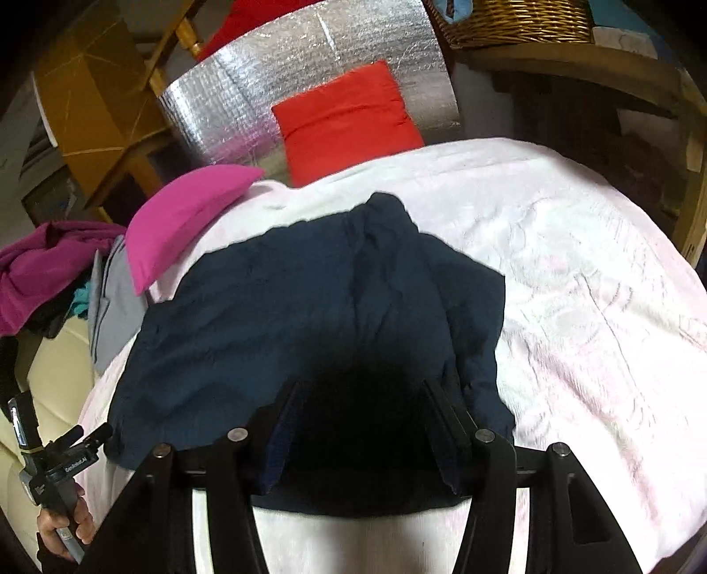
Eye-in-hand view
the navy garment seen at column 309, row 309 camera depth - 9 in
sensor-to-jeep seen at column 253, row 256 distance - Not in frame
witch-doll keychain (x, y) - Not in this picture
pale pink blanket position in the image - column 575, row 283
distance between the spot at pixel column 578, row 314 and the spot at pixel column 189, row 253 - 29 in
